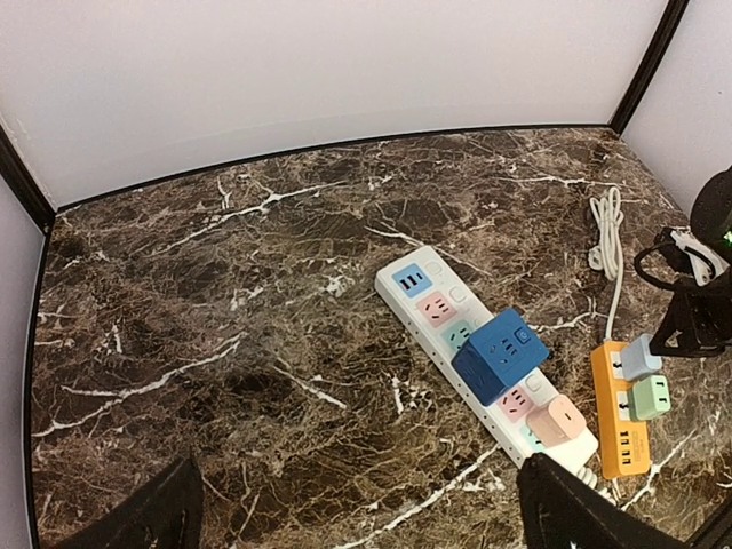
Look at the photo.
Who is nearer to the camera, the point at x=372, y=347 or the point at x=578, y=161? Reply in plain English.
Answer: The point at x=372, y=347 is the nearer one.
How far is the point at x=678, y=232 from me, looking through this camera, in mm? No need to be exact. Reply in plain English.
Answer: About 306 mm.
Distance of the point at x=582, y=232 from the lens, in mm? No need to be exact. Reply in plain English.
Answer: Its depth is about 526 mm.
